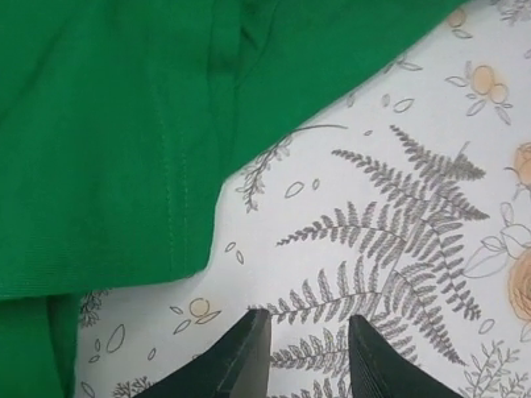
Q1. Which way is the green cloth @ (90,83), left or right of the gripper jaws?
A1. left

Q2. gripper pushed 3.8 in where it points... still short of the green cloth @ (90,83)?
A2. No.

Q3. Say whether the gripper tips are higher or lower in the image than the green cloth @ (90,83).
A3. Lower.

